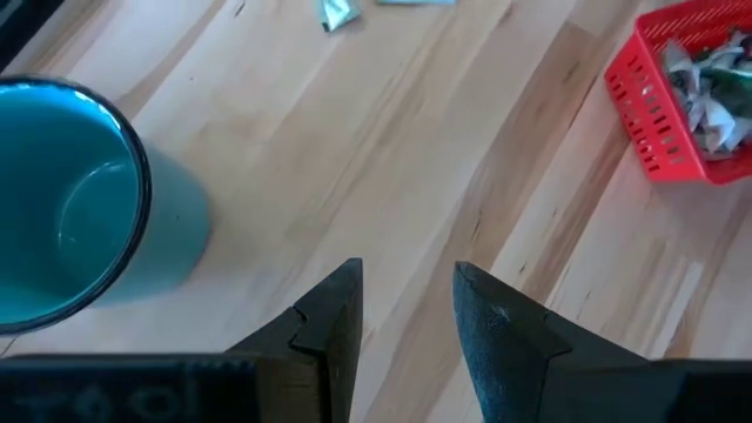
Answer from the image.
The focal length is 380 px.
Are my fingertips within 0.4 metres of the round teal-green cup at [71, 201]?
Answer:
Yes
